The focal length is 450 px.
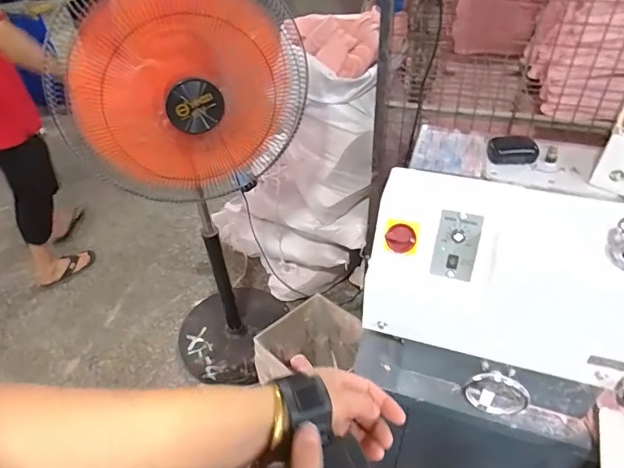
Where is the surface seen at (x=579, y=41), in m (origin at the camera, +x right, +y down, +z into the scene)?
(0.528, -0.380, 0.897)

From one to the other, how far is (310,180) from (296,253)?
31.0 cm

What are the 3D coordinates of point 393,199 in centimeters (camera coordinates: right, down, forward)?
(12.6, -5.3, 70.1)

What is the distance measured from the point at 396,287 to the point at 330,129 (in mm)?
688

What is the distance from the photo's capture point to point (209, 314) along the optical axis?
5.526 feet

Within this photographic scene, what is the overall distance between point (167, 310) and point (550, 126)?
143.7cm

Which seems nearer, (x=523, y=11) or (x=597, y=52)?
(x=597, y=52)

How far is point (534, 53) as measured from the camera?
3.870 feet

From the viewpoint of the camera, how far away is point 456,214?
26.17 inches

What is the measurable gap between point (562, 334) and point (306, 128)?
892 mm

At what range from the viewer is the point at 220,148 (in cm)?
101.3

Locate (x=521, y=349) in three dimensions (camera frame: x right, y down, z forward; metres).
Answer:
(0.323, 0.177, 0.698)

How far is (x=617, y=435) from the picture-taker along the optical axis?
680mm

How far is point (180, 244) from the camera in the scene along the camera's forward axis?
2.05 m

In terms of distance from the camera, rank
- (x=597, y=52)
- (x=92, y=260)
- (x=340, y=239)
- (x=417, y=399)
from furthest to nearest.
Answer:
(x=92, y=260)
(x=340, y=239)
(x=597, y=52)
(x=417, y=399)

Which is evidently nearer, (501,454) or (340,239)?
(501,454)

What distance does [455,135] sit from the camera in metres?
0.85

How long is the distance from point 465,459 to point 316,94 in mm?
947

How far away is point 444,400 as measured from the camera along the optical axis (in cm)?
78.8

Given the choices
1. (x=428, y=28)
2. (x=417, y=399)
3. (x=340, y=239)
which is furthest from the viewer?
(x=340, y=239)

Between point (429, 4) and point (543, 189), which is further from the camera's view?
point (429, 4)

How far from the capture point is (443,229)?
67.3cm

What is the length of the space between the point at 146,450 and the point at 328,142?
1083mm
